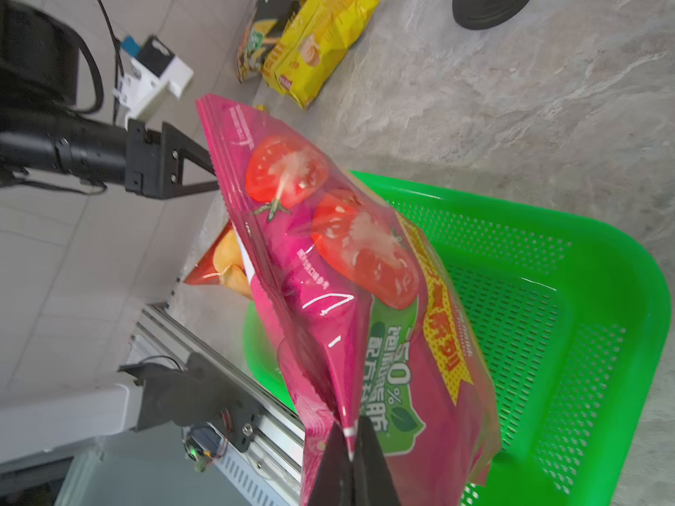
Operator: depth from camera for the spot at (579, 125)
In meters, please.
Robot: 0.335 m.
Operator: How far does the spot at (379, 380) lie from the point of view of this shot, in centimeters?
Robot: 9.8 cm.
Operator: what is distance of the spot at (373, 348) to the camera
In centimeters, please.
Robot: 9.5 cm.
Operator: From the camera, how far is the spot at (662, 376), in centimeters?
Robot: 24.4 cm.
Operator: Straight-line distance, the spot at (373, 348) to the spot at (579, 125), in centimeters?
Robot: 40.5 cm.
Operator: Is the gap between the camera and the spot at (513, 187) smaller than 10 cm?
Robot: No.
